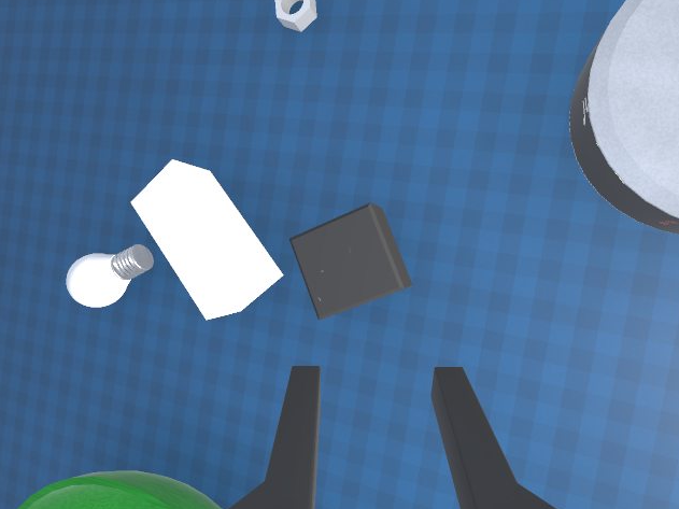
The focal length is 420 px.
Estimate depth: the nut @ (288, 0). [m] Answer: 0.187 m
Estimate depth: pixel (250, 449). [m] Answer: 0.198 m
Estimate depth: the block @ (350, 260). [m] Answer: 0.158 m
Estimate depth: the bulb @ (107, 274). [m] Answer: 0.197 m
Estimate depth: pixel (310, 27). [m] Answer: 0.188 m
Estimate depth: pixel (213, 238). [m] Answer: 0.173 m
